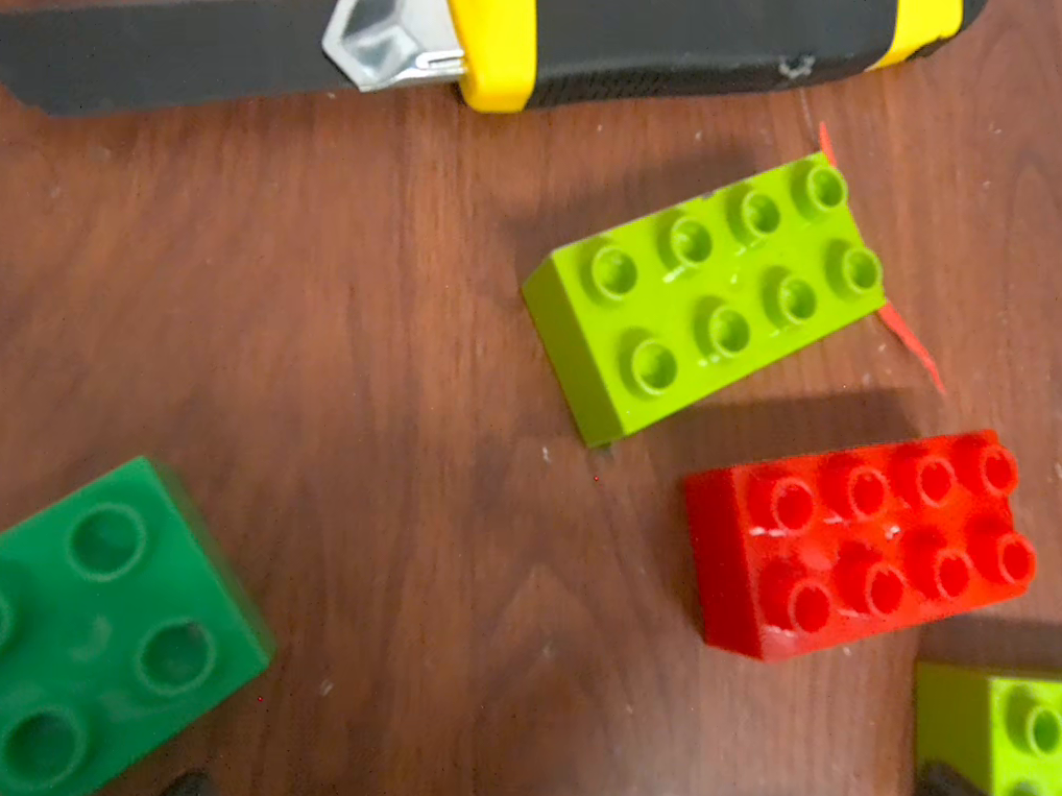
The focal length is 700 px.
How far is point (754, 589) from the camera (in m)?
0.120
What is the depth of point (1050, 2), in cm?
20.0
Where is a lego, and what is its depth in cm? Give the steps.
Pixel: (89, 629)
Edges: (14, 527), (153, 748)
Size in pixels = sqrt((153 - 14)^2 + (748 - 527)^2) = 261 px
Real size: about 3.1 cm
Depth = focal length * real size / size in pixels = 700 * 3.1 / 261 = 8.3 cm
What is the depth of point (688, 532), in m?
0.137
